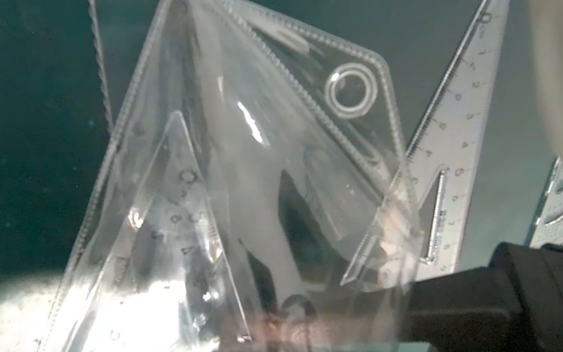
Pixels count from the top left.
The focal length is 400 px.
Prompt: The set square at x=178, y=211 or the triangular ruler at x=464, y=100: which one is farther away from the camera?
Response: The triangular ruler is the more distant one.

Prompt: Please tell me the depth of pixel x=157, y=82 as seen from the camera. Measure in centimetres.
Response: That's 9.3 cm.

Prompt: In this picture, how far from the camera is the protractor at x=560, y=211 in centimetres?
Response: The depth is 20.2 cm.

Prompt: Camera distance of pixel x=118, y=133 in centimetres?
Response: Close to 9.1 cm.

